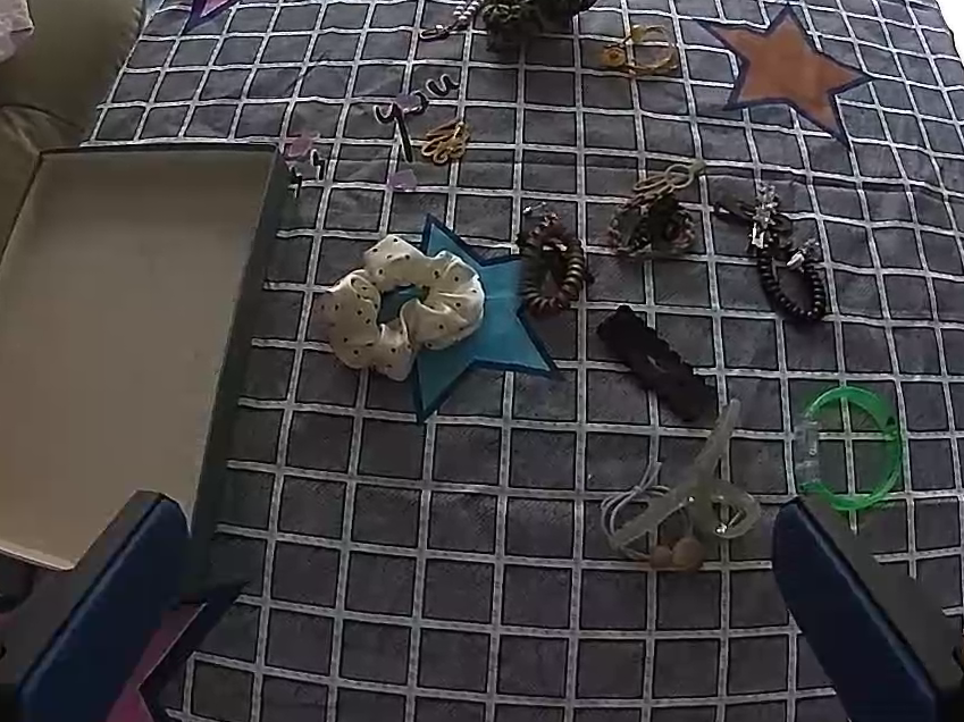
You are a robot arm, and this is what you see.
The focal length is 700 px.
Operator: What does the scrunchie measure across (meters)?
Robot: 0.067
Operator: If you measured the scrunchie with a tape, what would you get along its longest side (meters)?
Robot: 0.097
